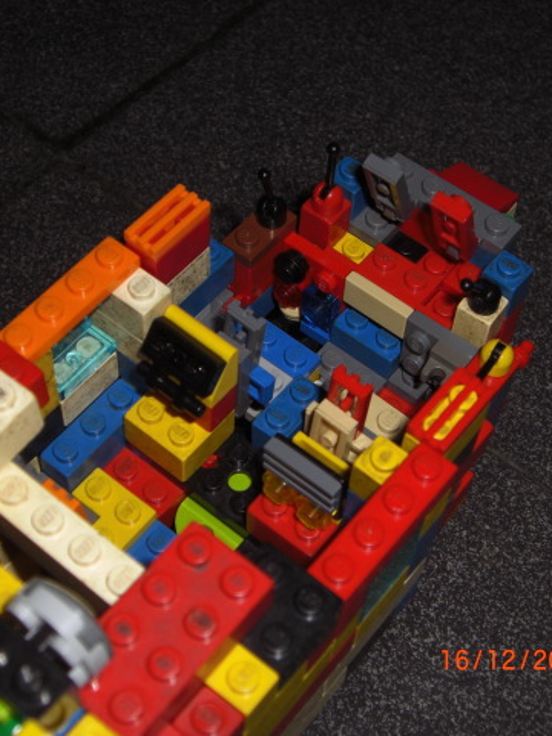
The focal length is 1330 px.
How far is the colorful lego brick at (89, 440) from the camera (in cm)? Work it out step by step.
Edges: (51, 477), (137, 392)
Real size ≈ 2.5 cm
Size in the image = √((137 − 51)² + (477 − 392)²) = 121 px
Distance = focal length × real size / size in the image = 1330 × 2.5 / 121 = 27.5 cm
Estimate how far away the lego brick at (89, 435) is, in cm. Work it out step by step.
Edges: (51, 477), (138, 394)
Real size ≈ 2.5 cm
Size in the image = √((138 − 51)² + (477 − 394)²) = 120 px
Distance = focal length × real size / size in the image = 1330 × 2.5 / 120 = 27.7 cm
